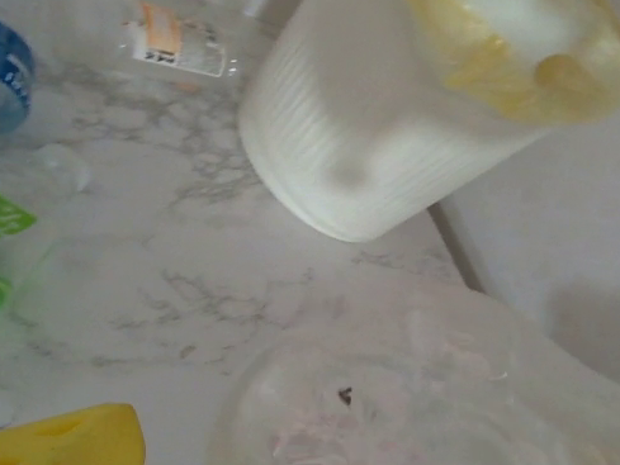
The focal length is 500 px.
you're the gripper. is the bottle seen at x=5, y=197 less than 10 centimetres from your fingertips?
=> no
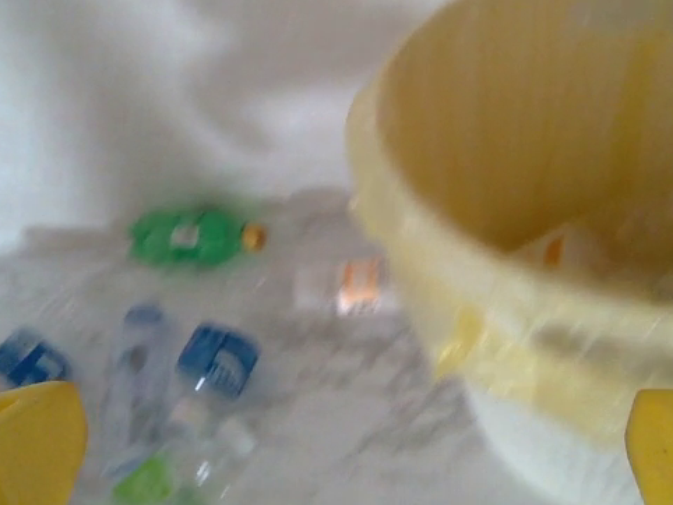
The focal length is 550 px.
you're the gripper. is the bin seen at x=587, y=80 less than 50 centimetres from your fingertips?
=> yes
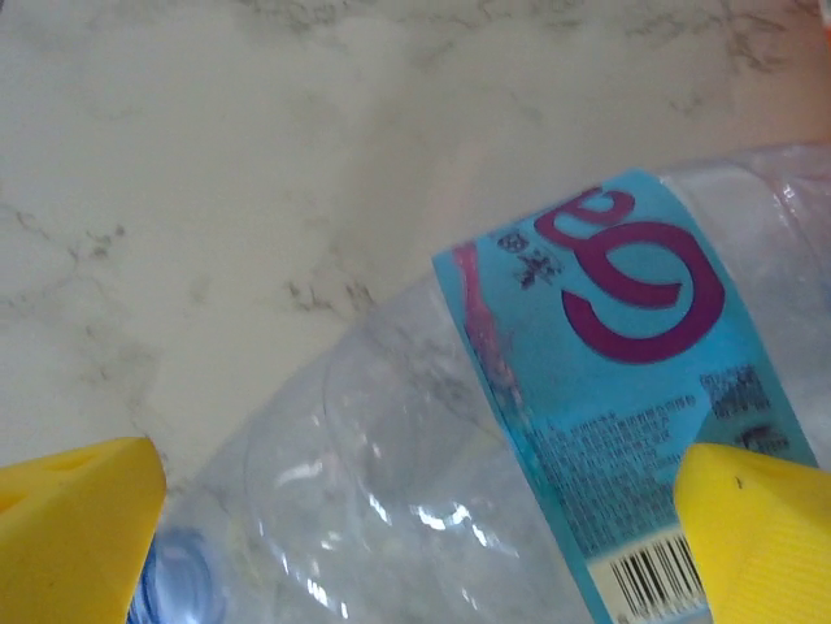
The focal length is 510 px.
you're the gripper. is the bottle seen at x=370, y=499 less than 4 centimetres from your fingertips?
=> no
